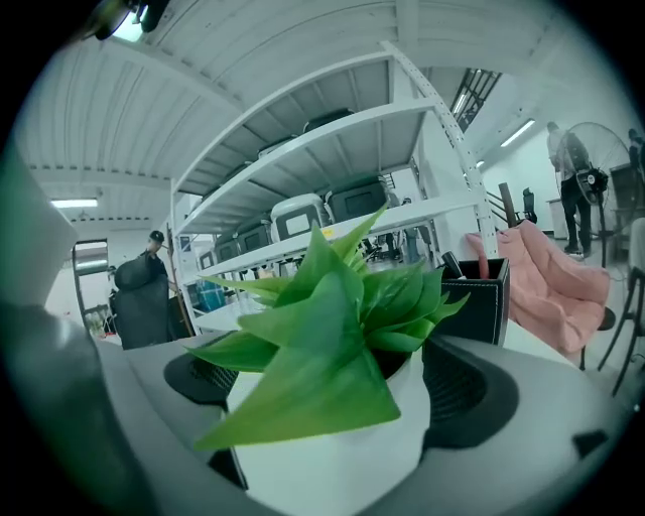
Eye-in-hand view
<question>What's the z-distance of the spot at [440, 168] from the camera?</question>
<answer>74.3 cm</answer>
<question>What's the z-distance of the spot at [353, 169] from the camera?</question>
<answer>94.7 cm</answer>
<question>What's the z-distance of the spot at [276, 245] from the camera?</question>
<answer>64.8 cm</answer>
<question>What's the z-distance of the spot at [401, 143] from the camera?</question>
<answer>70.1 cm</answer>
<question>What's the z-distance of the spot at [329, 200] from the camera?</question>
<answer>70.4 cm</answer>
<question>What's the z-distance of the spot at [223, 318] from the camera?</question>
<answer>107.3 cm</answer>
